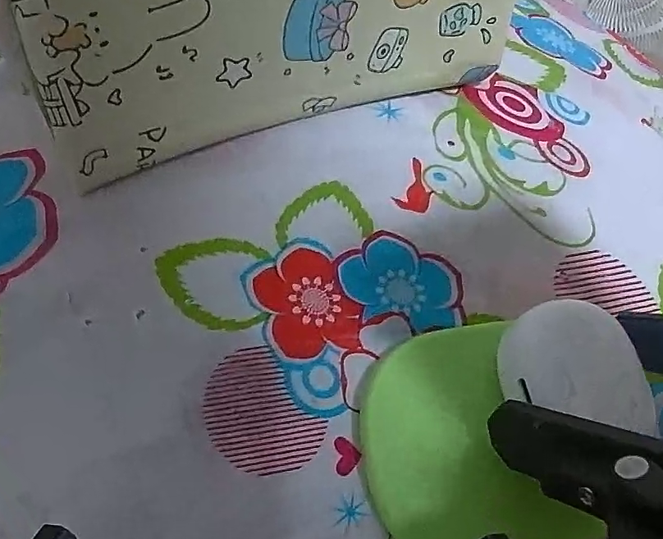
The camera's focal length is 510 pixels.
How far from the camera would you say point [225, 69] is in centimetres?
16.8
Estimate the true distance between the case seen at [569, 367] and point [225, 69]. [centimetres]
14.6
How far does the case seen at [569, 367] lie from the point of view of this shot in centimetres?
12.6
Distance from camera: which is greater, point [65, 453] or point [644, 450]?
point [65, 453]
